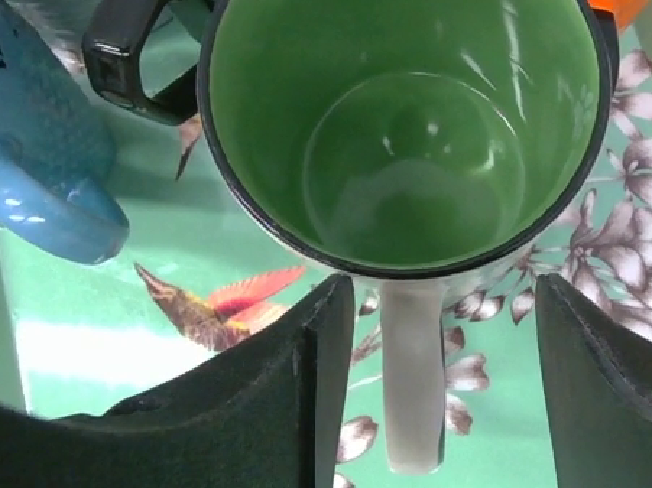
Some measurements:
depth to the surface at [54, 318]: 10.8 inches
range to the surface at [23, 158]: 8.2 inches
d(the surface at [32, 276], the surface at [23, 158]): 3.3 inches
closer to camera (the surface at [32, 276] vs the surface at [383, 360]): the surface at [383, 360]
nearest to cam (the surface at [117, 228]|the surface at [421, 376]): the surface at [421, 376]
